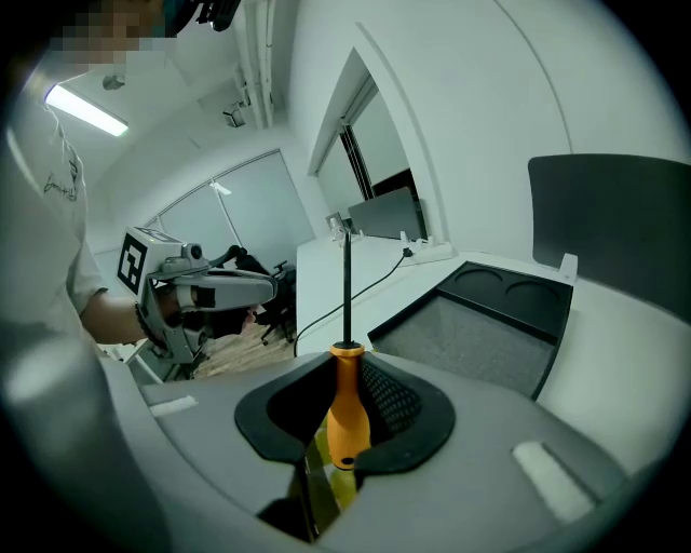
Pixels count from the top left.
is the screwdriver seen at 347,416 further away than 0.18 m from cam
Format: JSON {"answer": false}
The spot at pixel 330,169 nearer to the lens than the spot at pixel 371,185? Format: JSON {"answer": false}
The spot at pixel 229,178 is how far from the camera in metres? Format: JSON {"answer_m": 2.02}
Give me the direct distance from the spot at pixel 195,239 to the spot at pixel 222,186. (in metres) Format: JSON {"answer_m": 0.95}
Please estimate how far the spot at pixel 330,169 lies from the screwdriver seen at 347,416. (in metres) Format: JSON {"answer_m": 2.19}
